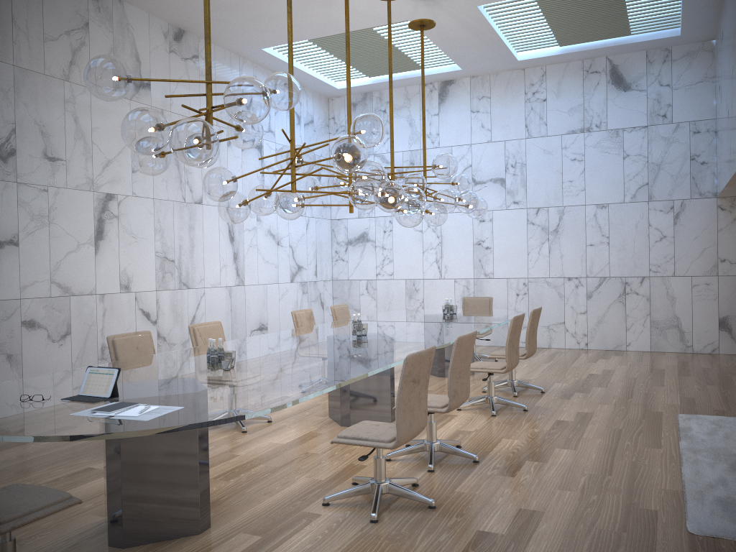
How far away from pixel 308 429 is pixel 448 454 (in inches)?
58.7

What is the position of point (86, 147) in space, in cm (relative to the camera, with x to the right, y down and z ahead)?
(-338, -154, 765)

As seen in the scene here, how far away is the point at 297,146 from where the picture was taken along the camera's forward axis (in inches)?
230

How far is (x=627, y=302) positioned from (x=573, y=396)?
4.19 metres

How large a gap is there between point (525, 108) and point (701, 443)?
7588 millimetres

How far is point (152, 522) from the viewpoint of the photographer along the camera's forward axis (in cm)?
356

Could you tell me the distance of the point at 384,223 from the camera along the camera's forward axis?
1263cm

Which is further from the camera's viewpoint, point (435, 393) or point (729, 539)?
point (435, 393)

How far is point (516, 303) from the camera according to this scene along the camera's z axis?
11555 mm

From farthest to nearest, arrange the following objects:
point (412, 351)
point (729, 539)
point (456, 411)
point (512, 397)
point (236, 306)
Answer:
point (236, 306) > point (512, 397) > point (456, 411) > point (412, 351) > point (729, 539)

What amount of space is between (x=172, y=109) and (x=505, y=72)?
5999mm

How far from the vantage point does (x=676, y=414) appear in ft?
20.6

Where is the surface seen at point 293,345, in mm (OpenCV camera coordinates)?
(-660, 616, 5658)

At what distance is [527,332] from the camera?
7282 mm

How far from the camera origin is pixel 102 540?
11.9 ft

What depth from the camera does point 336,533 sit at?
3.64m

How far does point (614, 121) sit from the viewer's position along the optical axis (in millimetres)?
10783

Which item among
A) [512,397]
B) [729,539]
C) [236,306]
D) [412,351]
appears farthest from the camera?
[236,306]

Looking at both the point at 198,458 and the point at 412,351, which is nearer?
the point at 198,458

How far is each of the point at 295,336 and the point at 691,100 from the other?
25.9ft

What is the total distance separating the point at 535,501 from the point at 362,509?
1107 mm

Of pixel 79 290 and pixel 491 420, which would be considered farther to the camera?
pixel 79 290

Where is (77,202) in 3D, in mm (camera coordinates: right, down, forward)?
(-3431, -869, 7521)
